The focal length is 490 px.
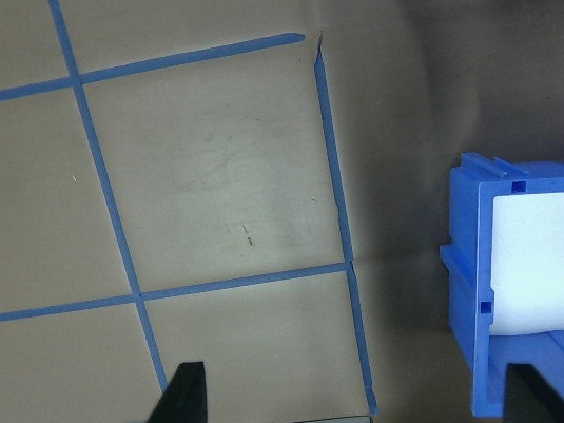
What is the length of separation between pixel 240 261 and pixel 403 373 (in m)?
0.23

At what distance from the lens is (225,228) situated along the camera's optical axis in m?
0.52

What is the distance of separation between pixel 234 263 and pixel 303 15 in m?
0.26

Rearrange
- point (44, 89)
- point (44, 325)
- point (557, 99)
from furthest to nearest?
point (44, 325), point (44, 89), point (557, 99)

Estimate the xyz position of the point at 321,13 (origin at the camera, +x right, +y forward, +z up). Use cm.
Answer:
(3.7, 45.6, 18.5)

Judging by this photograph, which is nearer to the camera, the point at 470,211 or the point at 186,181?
the point at 470,211

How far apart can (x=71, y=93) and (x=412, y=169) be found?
0.35m

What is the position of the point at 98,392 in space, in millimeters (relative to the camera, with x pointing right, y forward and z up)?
(-219, 592, -217)

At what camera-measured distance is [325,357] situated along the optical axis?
55.1cm

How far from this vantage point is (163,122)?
498mm

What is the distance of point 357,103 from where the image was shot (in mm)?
474

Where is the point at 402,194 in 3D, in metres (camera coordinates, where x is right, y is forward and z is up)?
(0.123, 0.494, 0.017)

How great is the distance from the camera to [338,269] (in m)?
0.52

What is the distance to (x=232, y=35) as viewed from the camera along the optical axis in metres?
0.47

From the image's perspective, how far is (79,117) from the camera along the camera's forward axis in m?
0.51

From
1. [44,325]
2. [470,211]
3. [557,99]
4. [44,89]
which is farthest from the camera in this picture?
[44,325]

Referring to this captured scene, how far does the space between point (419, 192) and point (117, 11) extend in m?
0.34

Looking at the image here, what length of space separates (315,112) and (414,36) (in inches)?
4.56

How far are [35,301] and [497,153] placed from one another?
0.53m

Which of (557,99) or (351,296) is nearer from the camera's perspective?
(557,99)

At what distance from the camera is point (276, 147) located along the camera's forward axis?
1.619 ft

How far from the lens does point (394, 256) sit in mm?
512

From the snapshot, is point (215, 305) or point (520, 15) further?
point (215, 305)
